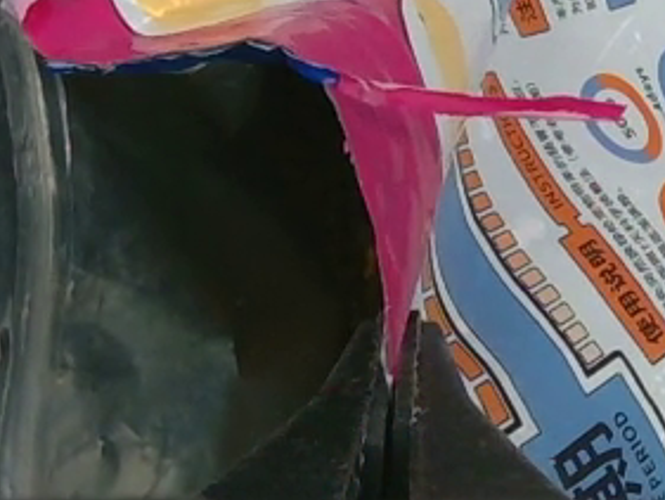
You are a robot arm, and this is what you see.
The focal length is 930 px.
[request] Pixel (114, 88) and pixel (377, 463): which one is nearer to the camera?
[reply] pixel (377, 463)
[request] How far is pixel (126, 88) from pixel (240, 475)?
[reply] 98 millimeters
[request] Quick check: how far is pixel (218, 27) from pixel (114, 88)?
[reply] 29 millimeters
[request] distance camera pixel (240, 475)
[reply] 89 millimeters
[request] Straight-line distance, pixel (358, 434) to pixel (171, 36)?
[reply] 80 millimeters
[request] What distance separates pixel (171, 36) from the camera?
[reply] 151 millimeters
[request] Find the distance between pixel (126, 88) and the camera.
[reply] 169 millimeters
[request] please estimate depth for pixel (358, 434)
[reply] 98 millimeters
